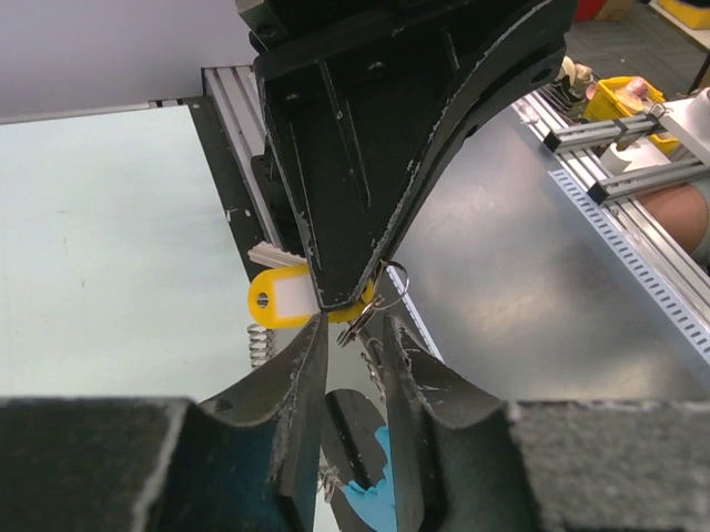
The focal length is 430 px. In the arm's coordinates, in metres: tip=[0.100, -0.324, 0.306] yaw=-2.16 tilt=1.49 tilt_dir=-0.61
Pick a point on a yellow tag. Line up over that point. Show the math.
Yellow tag: at (282, 294)
Going straight down, the gripper lands at: (353, 320)
Offset right in the picture ≈ -0.025 m
Offset up in the picture ≈ 0.010 m
Picture right, in the arm's axes = (cos(yaw), sin(yaw)) = (cos(-2.16), sin(-2.16)) = (-0.556, -0.831)
Picture up, in the arm's axes = (-sin(yaw), cos(yaw)) = (0.831, -0.556)
Move = offset right × picture right + offset up × picture up = -0.025 × (-0.556, -0.831) + 0.010 × (0.831, -0.556) = (0.022, 0.015) m
Goal = tip + move = (0.100, -0.324) + (0.022, 0.015) = (0.122, -0.309) m
Distance to move = √(0.022² + 0.015²) = 0.027 m
Already lined up (within 0.02 m)? 0.027 ≥ 0.02, so no
